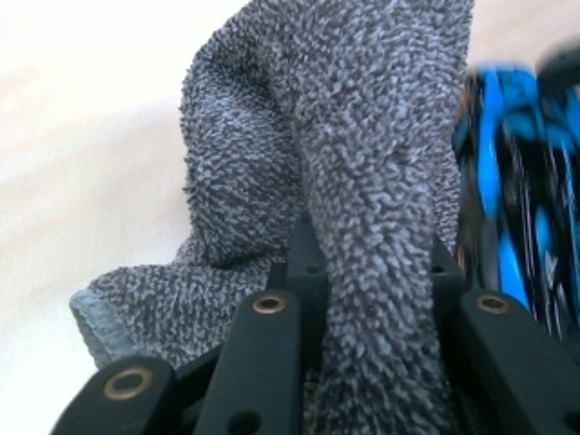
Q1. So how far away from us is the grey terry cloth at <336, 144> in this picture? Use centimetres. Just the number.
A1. 7.7

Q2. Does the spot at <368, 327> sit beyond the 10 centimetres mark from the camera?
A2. no

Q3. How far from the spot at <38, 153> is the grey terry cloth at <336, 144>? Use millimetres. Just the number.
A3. 139

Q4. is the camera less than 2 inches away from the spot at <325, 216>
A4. no

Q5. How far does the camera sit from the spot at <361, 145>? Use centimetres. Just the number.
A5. 7.5

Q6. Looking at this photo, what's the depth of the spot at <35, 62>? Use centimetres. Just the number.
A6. 18.0

